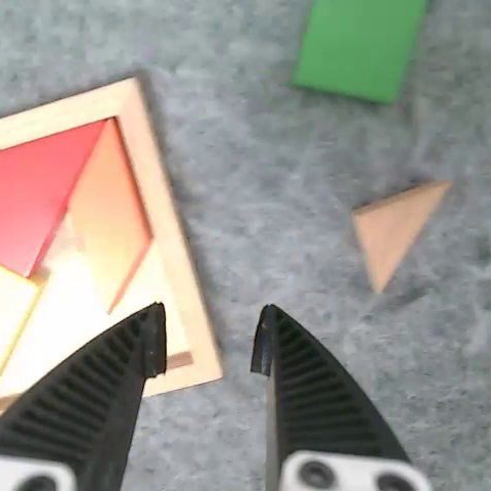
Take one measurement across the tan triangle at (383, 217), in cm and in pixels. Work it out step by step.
Physical size: about 2.2 cm
Edge pixels: (365, 205), (415, 238)
Size in the image = sqrt((415 - 365)^2 + (238 - 205)^2) = 60 px
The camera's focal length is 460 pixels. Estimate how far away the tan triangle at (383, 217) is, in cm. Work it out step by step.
Depth = focal length * physical size / size in the image = 460 * 2.2 / 60 = 16.9 cm
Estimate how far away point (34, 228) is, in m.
0.182
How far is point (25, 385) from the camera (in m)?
0.210
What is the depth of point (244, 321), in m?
0.196
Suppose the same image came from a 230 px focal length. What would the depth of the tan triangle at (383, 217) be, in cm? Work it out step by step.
Depth = focal length * physical size / size in the image = 230 * 2.2 / 60 = 8.4 cm
